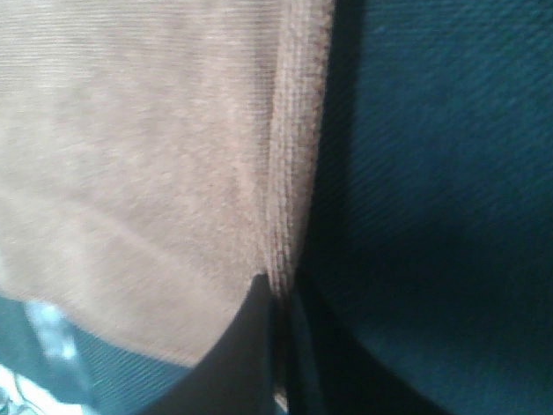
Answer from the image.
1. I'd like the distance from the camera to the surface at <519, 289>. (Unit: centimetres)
9.3 centimeters
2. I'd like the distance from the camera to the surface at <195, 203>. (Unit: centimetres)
12.6 centimeters
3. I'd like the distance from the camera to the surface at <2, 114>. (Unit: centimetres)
15.2 centimeters
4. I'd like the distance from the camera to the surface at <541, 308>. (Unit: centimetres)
9.2 centimeters
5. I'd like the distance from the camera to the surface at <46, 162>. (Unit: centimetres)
15.1 centimeters
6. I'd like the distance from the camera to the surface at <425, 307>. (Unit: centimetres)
10.4 centimeters
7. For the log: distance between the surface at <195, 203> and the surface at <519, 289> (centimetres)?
8.3 centimeters
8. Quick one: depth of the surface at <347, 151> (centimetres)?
9.8 centimeters
